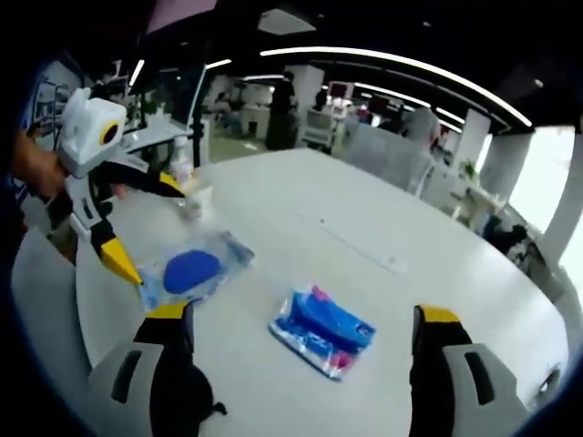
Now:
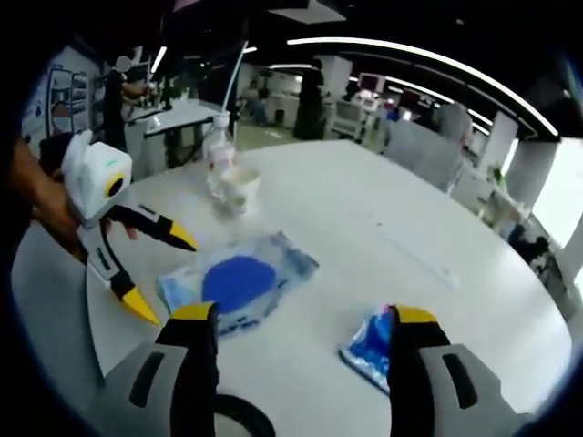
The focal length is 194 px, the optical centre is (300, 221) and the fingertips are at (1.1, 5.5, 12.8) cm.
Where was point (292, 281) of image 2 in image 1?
[233, 268]
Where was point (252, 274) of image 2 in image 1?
[201, 263]
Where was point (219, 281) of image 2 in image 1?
[176, 270]
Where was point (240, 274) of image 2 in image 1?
[192, 264]
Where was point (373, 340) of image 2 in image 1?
[298, 316]
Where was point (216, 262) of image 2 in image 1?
[175, 255]
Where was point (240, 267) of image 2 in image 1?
[192, 258]
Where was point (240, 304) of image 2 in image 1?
[189, 286]
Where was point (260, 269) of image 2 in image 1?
[208, 259]
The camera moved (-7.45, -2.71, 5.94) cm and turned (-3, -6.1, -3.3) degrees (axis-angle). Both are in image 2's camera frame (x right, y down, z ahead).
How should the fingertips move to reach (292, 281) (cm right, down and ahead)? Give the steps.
In image 1: (233, 268)
Lens distortion: too large to triangulate
Estimated depth ≈ 26.3 cm
Right of the camera ≈ -1.0 cm
Down from the camera ≈ 8.5 cm
Offset = (right, down, depth) - fingertips = (-1.0, 8.5, 26.3) - (1.1, 5.5, 12.8) = (-2.1, 3.0, 13.5) cm
Would closing now pinch that exact spot? no
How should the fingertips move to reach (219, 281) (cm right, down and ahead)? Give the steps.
In image 1: (176, 270)
Lens distortion: large, but it has little effect on this depth
With the camera's turn undone = (176, 270) rotated by (3, 6.1, 3.3) degrees = (202, 251)
Parallax in y = 251 - 281 = -30 px
Pixels from centre = 251 - 221 = 30 px
Depth = (focal length × move down - pixels from centre × move ahead) / parallax = (194 × (-2.71) - 30 × 5.94) / (-30) = (-525.74 - 178.2) / (-30) = -703.94 / (-30) = 23.5 cm
Right of the camera ≈ -10.8 cm
Down from the camera ≈ 8.1 cm
Offset = (right, down, depth) - fingertips = (-10.8, 8.1, 23.5) - (1.1, 5.5, 12.8) = (-11.9, 2.6, 10.7) cm
Would closing now pinch that exact spot? no
